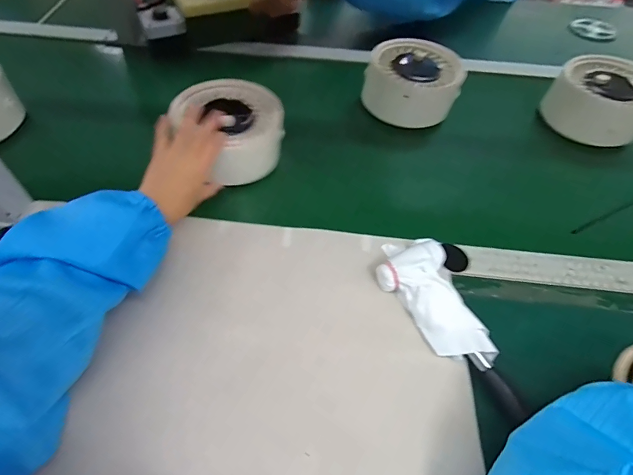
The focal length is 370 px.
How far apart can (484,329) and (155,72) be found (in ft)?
2.08

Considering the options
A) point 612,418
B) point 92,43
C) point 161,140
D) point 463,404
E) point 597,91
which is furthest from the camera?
point 92,43

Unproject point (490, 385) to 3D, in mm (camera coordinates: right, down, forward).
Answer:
(158, 136, 355)

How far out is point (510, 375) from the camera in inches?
14.35

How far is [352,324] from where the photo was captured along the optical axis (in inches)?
15.54

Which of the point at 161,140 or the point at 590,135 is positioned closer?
the point at 161,140

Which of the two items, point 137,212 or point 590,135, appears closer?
point 137,212

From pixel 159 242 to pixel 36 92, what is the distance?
444mm

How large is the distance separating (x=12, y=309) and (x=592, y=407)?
1.381 feet

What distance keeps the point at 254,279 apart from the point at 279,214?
0.24m

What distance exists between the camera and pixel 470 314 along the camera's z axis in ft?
1.26

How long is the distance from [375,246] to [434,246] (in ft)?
0.21

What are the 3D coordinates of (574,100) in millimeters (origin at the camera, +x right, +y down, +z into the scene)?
(390, -208, 600)

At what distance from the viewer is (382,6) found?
69.8 cm

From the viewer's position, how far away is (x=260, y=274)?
396 mm

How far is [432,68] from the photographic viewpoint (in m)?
0.59

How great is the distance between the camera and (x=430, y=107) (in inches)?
23.20

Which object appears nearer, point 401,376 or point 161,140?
point 401,376

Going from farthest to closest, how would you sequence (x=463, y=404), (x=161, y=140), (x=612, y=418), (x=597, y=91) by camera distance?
(x=597, y=91) → (x=161, y=140) → (x=463, y=404) → (x=612, y=418)

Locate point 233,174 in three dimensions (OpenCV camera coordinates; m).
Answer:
(-0.107, -0.081, 0.466)

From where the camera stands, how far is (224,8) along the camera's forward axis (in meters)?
0.64

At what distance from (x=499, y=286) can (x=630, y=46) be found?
3.070 feet

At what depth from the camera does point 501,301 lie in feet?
1.39
